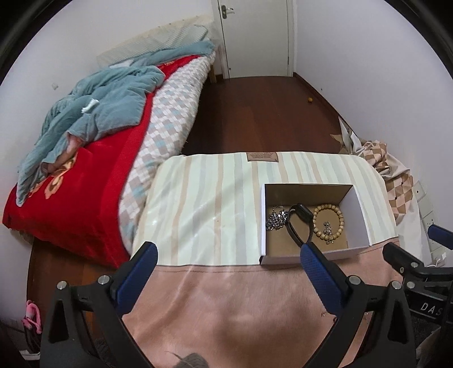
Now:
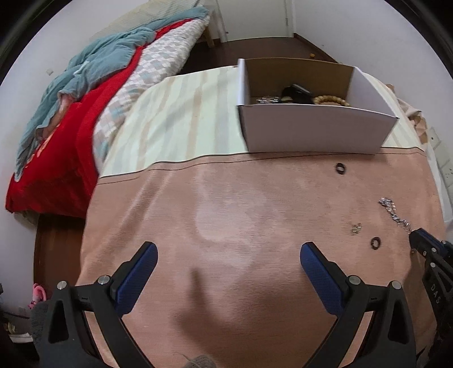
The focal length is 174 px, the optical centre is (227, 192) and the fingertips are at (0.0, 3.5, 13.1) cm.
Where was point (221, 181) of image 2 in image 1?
[241, 286]
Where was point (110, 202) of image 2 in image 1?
[152, 287]
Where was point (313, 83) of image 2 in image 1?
[315, 196]
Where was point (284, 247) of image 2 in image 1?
[279, 325]
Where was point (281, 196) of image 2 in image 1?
[279, 296]
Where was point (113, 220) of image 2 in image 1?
[158, 304]
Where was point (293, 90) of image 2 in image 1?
[298, 208]
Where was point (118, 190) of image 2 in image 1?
[158, 278]
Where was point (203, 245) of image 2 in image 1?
[230, 325]
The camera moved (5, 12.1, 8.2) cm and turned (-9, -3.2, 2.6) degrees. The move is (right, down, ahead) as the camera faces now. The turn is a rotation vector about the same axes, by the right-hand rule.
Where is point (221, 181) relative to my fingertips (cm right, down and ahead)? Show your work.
In image 1: (241, 286)
Lens distortion: too large to triangulate
Depth by eye ≈ 18.7 cm
Right of the camera = (x - centre x) * depth / focal length = (221 - 227) * 18.7 / 174 = -0.6 cm
Down from the camera = (y - centre y) * depth / focal length = (181 - 192) * 18.7 / 174 = -1.2 cm
From the fingertips = (right, down, depth) - fingertips = (-0.6, -1.2, 18.7) - (0.0, 3.5, 13.1) = (-0.6, -4.7, 5.6) cm
Between the fingers? no
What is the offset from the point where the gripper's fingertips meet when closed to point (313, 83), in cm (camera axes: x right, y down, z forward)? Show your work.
In image 1: (315, 196)
Lens distortion: too large to triangulate
Depth by eye ≈ 19.9 cm
Right of the camera ≈ 12.9 cm
Down from the camera ≈ -16.3 cm
From the fingertips = (right, down, depth) - fingertips = (12.9, -16.3, 19.9) - (0.0, 3.5, 13.1) = (12.9, -19.8, 6.8) cm
Between the fingers? no
